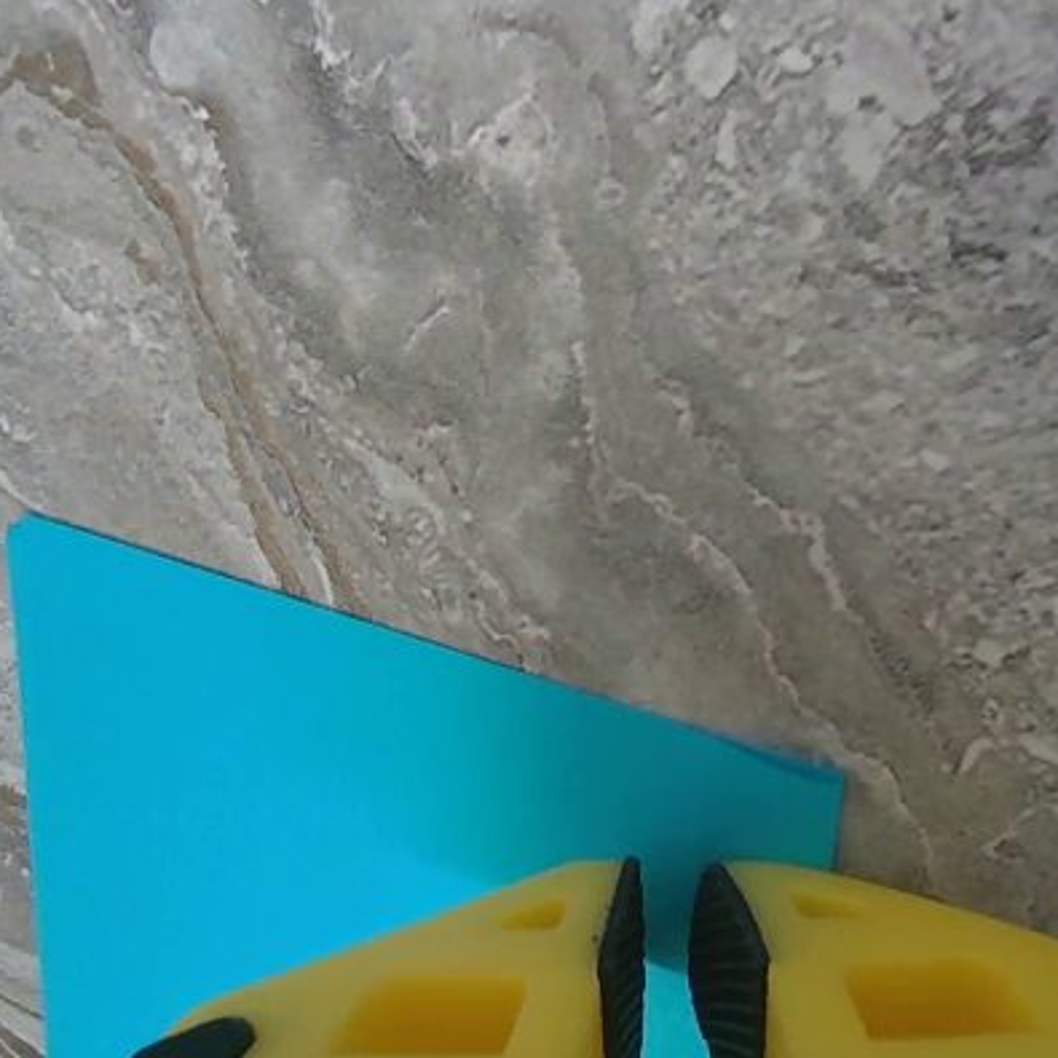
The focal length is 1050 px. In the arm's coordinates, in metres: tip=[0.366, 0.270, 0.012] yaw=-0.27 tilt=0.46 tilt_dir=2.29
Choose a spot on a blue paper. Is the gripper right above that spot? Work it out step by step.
Blue paper: pixel (277, 778)
Going straight down, the gripper lands at: (687, 900)
Error right in the picture ≈ -0.045 m
Error up in the picture ≈ 0.004 m
Picture right, in the arm's axes = (cos(yaw), sin(yaw)) = (cos(-0.27), sin(-0.27)) = (0.964, -0.267)
Picture up, in the arm's axes = (-sin(yaw), cos(yaw)) = (0.267, 0.964)
Move = error right × picture right + error up × picture up = -0.045 × (0.964, -0.267) + 0.004 × (0.267, 0.964) = (-0.042, 0.016) m
Target = tip + move = (0.366, 0.270) + (-0.042, 0.016) = (0.324, 0.286) m
Length of the move = √((-0.042)² + 0.016²) = 0.045 m
Lined up (within 0.02 m)? 0.045 ≥ 0.02, so no
